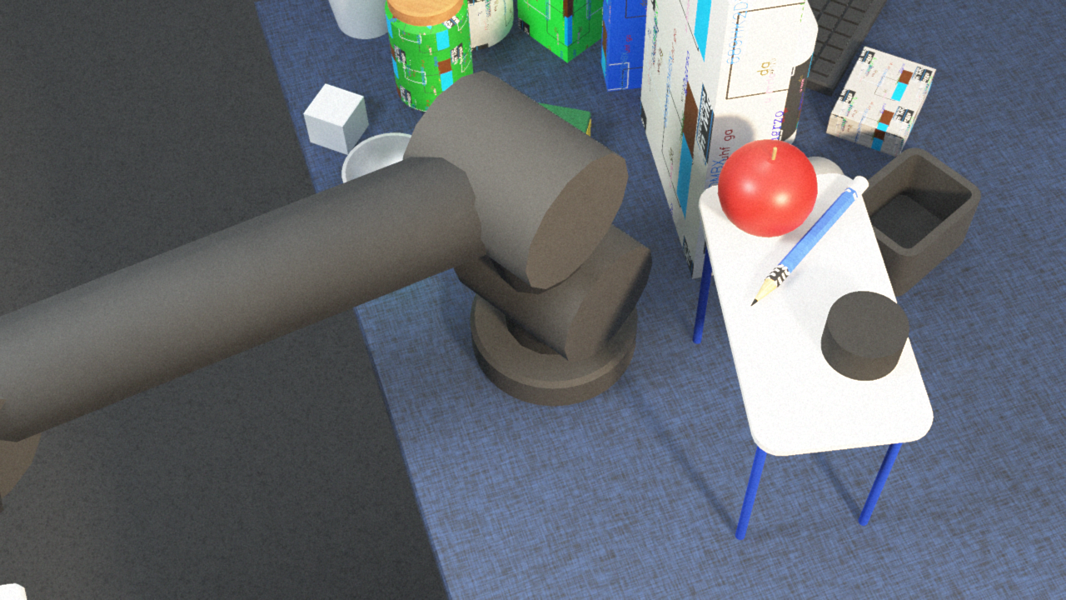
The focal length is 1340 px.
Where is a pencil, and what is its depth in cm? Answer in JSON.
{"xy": [811, 237], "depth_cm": 91.9}
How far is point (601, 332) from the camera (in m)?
1.01
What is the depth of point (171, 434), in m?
1.84
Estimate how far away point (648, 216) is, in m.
1.16
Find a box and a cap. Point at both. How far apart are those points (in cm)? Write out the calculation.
Box: at (880, 102), depth ≈ 119.5 cm
Cap: at (864, 335), depth ≈ 85.1 cm
Gap in the image plane ≈ 22.2 cm
Depth gap = 119.5 − 85.1 = 34.4 cm
Distance = √(gap in the image plane² + depth gap²) = √(22.2² + 34.4²) = 40.9 cm
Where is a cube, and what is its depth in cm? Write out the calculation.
Position in the image: (336, 119)
Edges: (307, 109), (364, 128)
Size in the image = √((364 − 307)² + (128 − 109)²) = 60 px
Actual size ≈ 5.5 cm
Distance from the camera = focal length × actual size ÷ size in the image = 1340 × 5.5 ÷ 60 = 122.8 cm
